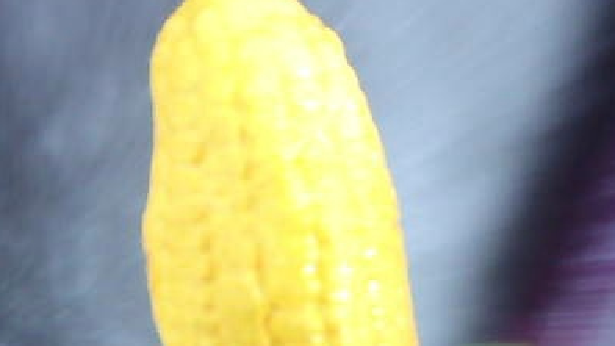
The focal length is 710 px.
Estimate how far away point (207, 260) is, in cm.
12.2
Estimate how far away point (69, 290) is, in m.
0.190
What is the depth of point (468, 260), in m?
0.210
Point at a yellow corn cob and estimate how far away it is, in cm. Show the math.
Position in the image: (277, 274)
Edge pixels: (155, 319), (408, 283)
Span in the image = √((408 - 155)² + (319 - 283)²) = 256 px
Real span ≈ 4.7 cm
Distance from the camera = focal length × real span / span in the image = 710 × 4.7 / 256 = 13.0 cm
